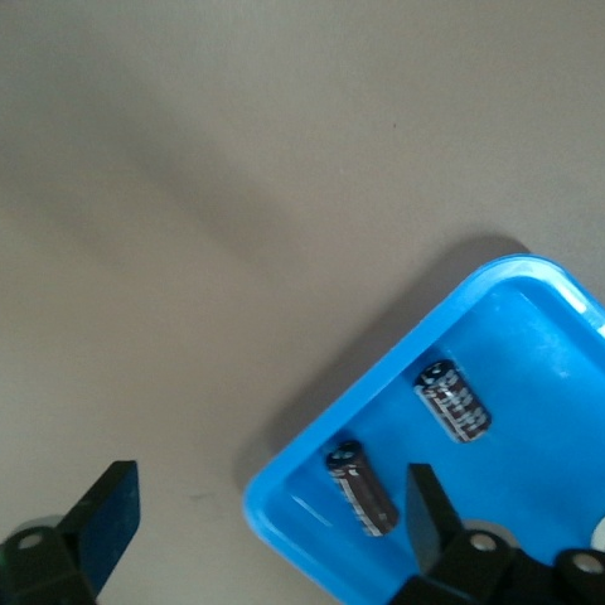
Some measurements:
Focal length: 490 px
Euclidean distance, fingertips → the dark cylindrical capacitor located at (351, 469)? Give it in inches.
6.6 inches
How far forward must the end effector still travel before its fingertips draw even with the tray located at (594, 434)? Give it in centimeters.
15.7 centimeters
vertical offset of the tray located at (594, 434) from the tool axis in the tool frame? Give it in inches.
down: 1.4 inches
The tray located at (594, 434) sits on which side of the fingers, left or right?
right
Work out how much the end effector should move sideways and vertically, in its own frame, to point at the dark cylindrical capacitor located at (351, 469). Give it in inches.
right: 1.6 inches / down: 2.2 inches
